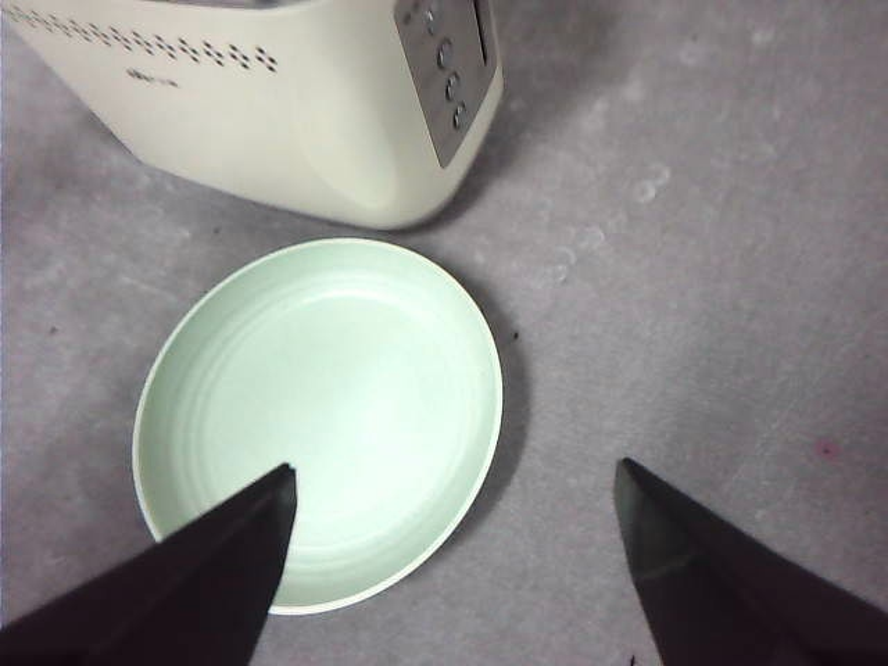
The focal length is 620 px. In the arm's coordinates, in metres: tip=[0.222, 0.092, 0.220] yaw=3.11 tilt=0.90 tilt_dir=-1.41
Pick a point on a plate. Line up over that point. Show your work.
Plate: at (321, 403)
Spot straight below the gripper: (549, 595)
Offset right in the image ≈ -0.119 m
Offset up in the image ≈ 0.099 m
Image right, in the arm's axes = (cos(yaw), sin(yaw)) = (cos(3.11), sin(3.11)) = (-1.000, 0.032)
Image up, in the arm's axes = (-sin(yaw), cos(yaw)) = (-0.032, -1.000)
Move = offset right × image right + offset up × image up = -0.119 × (-1.000, 0.032) + 0.099 × (-0.032, -1.000) = (0.116, -0.103) m
New position = tip + move = (0.222, 0.092) + (0.116, -0.103) = (0.338, -0.011) m
Length of the move = √(0.116² + (-0.103)²) = 0.155 m
Lined up before the move (within 0.02 m)? 0.155 ≥ 0.02, so no
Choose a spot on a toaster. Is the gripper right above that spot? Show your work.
Toaster: at (279, 113)
Spot straight below the gripper: (549, 595)
Offset right in the image ≈ -0.100 m
Offset up in the image ≈ 0.196 m
Image right, in the arm's axes = (cos(yaw), sin(yaw)) = (cos(3.11), sin(3.11)) = (-1.000, 0.032)
Image up, in the arm's axes = (-sin(yaw), cos(yaw)) = (-0.032, -1.000)
Move = offset right × image right + offset up × image up = -0.100 × (-1.000, 0.032) + 0.196 × (-0.032, -1.000) = (0.094, -0.199) m
New position = tip + move = (0.222, 0.092) + (0.094, -0.199) = (0.316, -0.107) m
Length of the move = √(0.094² + (-0.199)²) = 0.220 m
Lined up (within 0.02 m)? 0.220 ≥ 0.02, so no
